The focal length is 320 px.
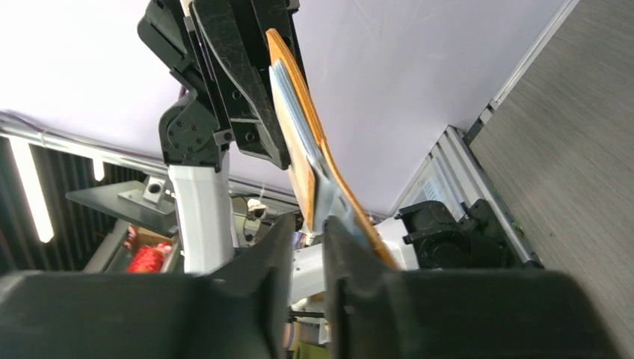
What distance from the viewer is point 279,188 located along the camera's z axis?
30.82 inches

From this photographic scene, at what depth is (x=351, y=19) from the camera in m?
0.55

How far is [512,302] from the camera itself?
0.03m

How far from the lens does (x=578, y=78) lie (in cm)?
40.7

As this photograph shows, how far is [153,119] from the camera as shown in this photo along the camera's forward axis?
67.5cm

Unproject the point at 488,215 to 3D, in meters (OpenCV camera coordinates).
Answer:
(0.267, 0.049, 0.489)

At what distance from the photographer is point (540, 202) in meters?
0.41

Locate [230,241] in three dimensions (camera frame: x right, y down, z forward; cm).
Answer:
(-10.5, 7.3, 41.0)

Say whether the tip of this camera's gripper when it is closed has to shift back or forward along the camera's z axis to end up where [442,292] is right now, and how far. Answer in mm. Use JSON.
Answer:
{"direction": "back", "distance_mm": 110}

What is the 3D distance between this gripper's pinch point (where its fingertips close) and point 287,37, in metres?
0.12

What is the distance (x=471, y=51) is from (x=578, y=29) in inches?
6.59

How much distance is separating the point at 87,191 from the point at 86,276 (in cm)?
74.0

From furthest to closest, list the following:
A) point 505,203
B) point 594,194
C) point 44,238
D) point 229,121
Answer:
point 44,238 → point 505,203 → point 594,194 → point 229,121

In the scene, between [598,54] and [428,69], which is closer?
[598,54]

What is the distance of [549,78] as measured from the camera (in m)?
0.45

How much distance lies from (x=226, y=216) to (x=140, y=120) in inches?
16.80

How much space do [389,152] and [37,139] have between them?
2.495 feet

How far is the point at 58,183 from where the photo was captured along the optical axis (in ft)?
9.41

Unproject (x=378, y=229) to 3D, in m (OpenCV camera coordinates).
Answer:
(0.088, 0.062, 0.436)

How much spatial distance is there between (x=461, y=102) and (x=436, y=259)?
38.4 centimetres

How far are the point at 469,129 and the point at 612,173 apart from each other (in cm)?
34.9

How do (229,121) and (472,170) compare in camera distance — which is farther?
(472,170)

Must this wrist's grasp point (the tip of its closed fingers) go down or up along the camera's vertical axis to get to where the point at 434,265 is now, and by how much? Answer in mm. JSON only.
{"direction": "down", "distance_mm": 83}

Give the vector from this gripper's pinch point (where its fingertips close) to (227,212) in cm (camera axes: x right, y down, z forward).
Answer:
(-9.9, 1.7, 23.8)

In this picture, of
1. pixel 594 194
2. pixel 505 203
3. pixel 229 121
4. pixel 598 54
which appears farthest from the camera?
pixel 505 203

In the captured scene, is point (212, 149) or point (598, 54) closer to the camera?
point (212, 149)

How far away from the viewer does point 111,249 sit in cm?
395.9
